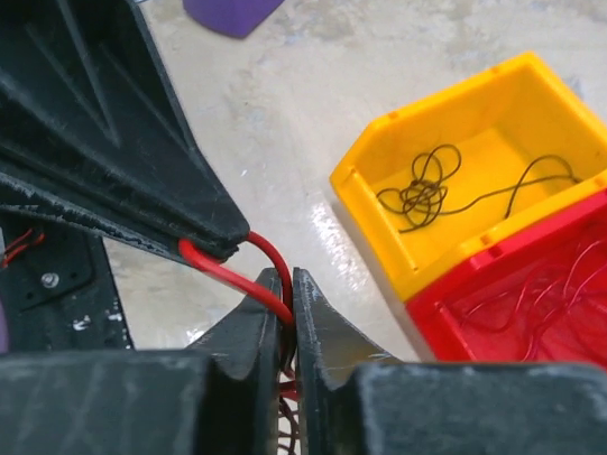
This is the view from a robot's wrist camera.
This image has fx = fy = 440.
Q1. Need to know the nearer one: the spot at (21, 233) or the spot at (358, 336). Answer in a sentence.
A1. The spot at (358, 336) is in front.

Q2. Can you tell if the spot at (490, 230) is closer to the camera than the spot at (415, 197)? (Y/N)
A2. Y

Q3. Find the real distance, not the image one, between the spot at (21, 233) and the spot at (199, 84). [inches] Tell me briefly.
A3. Roughly 8.9 in.

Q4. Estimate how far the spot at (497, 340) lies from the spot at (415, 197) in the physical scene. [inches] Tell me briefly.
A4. roughly 5.0 in

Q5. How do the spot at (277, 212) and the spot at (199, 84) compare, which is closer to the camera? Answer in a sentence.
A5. Pretty sure it's the spot at (277, 212).

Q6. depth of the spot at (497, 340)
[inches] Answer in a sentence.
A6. Its depth is about 13.0 in.

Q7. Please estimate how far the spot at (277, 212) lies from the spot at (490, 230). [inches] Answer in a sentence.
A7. That's roughly 7.0 in.

